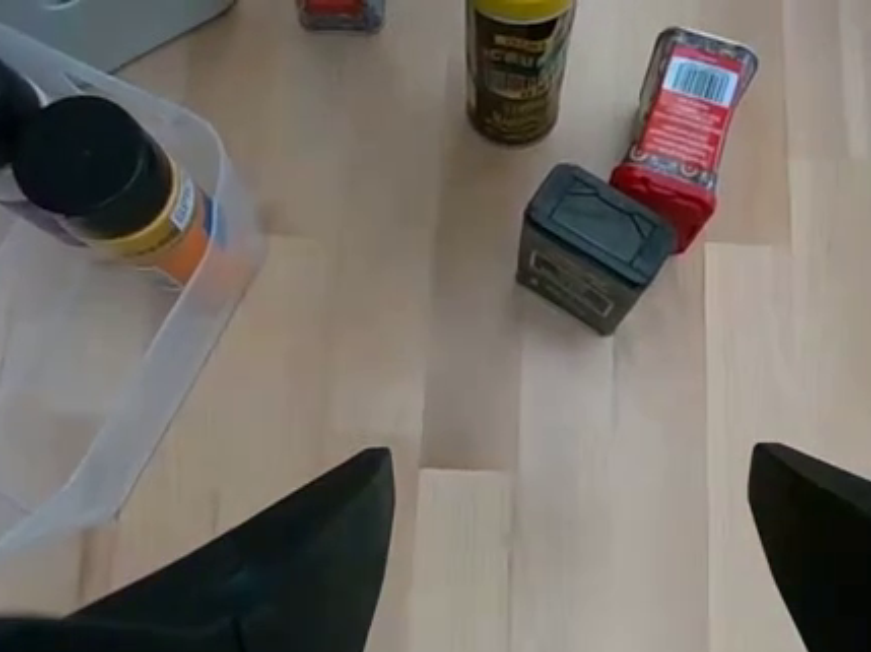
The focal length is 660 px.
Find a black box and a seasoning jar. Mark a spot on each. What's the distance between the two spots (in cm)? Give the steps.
Black box: at (597, 244), depth: about 26.0 cm
Seasoning jar: at (96, 171), depth: about 22.4 cm
Gap across the image: about 17.8 cm
Depth gap = 26.0 - 22.4 = 3.6 cm
Straight-line distance = sqrt(gap across the image^2 + depth gap^2) = sqrt(17.8^2 + 3.6^2) = 18.2 cm
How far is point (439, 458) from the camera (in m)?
0.322
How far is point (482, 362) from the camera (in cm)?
33.1
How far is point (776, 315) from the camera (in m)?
0.341
